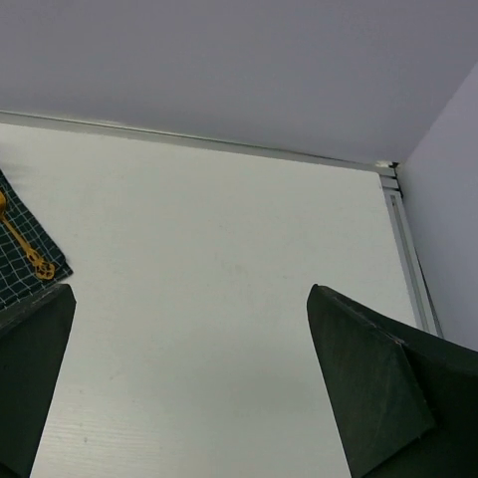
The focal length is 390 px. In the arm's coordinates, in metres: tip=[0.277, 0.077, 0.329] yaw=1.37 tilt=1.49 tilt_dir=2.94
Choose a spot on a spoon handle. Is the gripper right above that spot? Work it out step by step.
Spoon handle: at (44, 268)
Spot straight below the gripper: (170, 441)
Gap right in the picture ≈ -0.175 m
Gap up in the picture ≈ 0.203 m
Picture right, in the arm's axes = (cos(yaw), sin(yaw)) = (cos(1.37), sin(1.37)) = (0.199, 0.980)
Picture up, in the arm's axes = (-sin(yaw), cos(yaw)) = (-0.980, 0.199)
Move = gap right × picture right + gap up × picture up = -0.175 × (0.199, 0.980) + 0.203 × (-0.980, 0.199) = (-0.234, -0.131) m
Target = tip + move = (0.277, 0.077) + (-0.234, -0.131) = (0.043, -0.054) m
Distance to move = √((-0.234)² + (-0.131)²) = 0.268 m
Lined up (within 0.02 m)? 0.268 ≥ 0.02, so no
